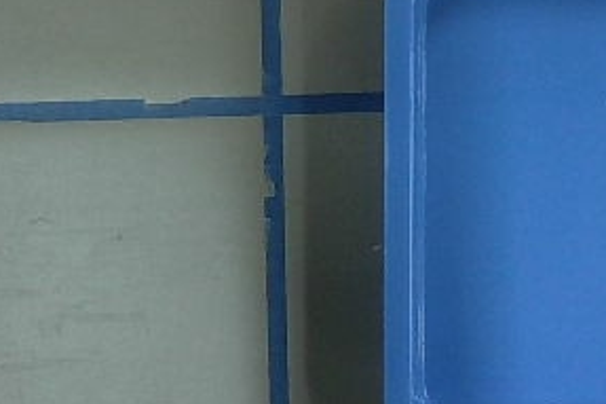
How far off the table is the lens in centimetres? about 49.0 cm
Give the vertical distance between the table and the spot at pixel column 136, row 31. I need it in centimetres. about 0.0 cm
